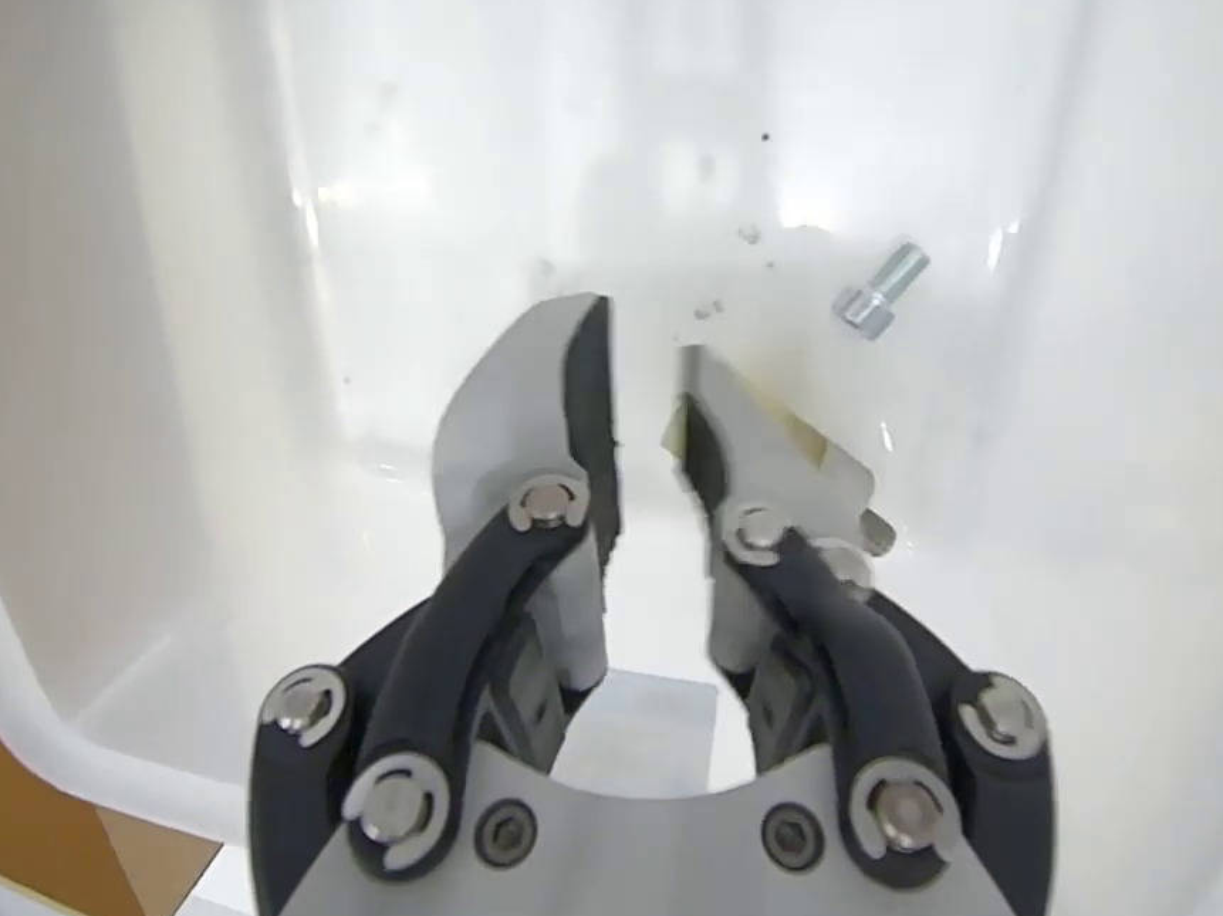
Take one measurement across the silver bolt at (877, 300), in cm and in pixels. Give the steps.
Actual span ≈ 2.3 cm
Endpoints: (848, 327), (928, 256)
Span in pixels = √((928 - 848)² + (327 - 256)²) = 107 px
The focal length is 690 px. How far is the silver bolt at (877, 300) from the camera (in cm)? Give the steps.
Distance from the camera = focal length × actual span / span in pixels = 690 × 2.3 / 107 = 14.8 cm
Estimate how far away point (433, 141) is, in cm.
16.2
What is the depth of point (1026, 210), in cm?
14.0
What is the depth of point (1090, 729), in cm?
18.4
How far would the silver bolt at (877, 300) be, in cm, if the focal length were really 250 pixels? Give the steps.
Distance from the camera = focal length × actual span / span in pixels = 250 × 2.3 / 107 = 5.4 cm
